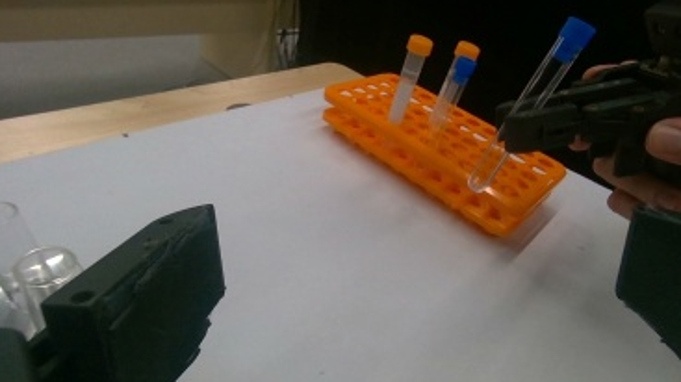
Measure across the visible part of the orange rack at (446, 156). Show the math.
Real size ~ 24.4 cm
Opposite edges: (325, 88), (536, 205)
Size in pixels = sqrt((536 - 325)**2 + (205 - 88)**2) = 241 px
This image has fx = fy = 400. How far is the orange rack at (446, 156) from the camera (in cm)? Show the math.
Depth = focal length * real size / size in pixels = 400 * 24.4 / 241 = 40.5 cm
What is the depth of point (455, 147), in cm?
39.5
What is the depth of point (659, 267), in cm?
8.5
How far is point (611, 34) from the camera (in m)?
0.87
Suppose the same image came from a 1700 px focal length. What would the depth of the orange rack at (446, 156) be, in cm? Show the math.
Depth = focal length * real size / size in pixels = 1700 * 24.4 / 241 = 172.1 cm
